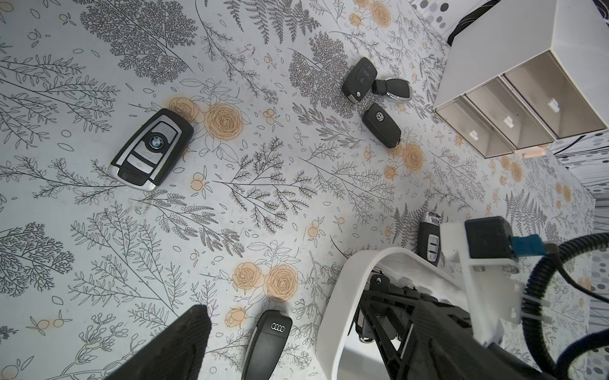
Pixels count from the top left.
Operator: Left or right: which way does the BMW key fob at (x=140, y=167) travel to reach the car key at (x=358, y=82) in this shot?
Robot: Right.
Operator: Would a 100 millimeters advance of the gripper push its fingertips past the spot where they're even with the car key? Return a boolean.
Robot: False
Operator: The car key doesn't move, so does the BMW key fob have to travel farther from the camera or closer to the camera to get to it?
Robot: Farther.
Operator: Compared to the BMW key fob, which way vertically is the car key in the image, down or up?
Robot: Up.
